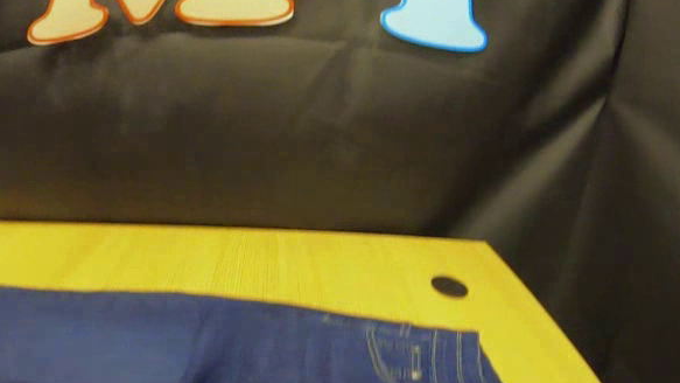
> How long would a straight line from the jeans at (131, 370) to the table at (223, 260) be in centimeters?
23.3 cm
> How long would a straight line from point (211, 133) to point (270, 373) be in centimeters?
35.6 cm
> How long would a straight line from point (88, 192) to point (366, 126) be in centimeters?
42.3 cm
